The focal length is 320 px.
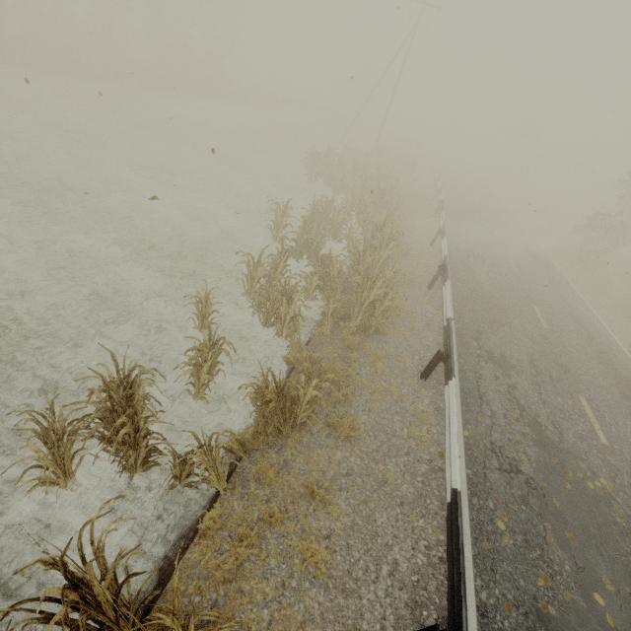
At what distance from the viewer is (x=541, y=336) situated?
10.8m

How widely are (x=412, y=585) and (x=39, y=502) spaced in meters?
5.28

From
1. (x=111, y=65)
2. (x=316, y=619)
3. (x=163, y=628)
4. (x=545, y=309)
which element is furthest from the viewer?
(x=111, y=65)

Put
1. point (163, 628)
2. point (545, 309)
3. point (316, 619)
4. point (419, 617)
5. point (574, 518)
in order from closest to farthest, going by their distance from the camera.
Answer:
1. point (163, 628)
2. point (316, 619)
3. point (419, 617)
4. point (574, 518)
5. point (545, 309)

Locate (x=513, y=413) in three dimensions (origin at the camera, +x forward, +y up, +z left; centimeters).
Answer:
(740, -230, -464)

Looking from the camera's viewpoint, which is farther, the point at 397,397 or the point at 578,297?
the point at 578,297

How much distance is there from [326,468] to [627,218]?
2905cm

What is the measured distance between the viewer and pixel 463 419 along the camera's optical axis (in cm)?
693

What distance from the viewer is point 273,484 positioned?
4938 millimetres

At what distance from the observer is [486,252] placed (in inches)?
654

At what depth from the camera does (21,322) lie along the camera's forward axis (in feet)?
21.1

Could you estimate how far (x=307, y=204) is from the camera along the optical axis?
1712 centimetres

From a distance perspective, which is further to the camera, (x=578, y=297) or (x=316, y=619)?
(x=578, y=297)

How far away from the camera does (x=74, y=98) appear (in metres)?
19.5

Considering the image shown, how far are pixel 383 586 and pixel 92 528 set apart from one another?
3.71 meters

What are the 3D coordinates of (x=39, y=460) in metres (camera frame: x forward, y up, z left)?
(3.87, -1.78, 3.38)

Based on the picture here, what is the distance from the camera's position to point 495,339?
988cm

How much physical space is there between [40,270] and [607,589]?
12737 millimetres

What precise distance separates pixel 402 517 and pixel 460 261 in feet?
40.5

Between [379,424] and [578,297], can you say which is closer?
[379,424]

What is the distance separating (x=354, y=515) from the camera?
16.1 ft

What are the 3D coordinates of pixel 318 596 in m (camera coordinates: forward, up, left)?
(4.03, -3.59, -0.04)

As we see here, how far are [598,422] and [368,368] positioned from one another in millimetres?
6115
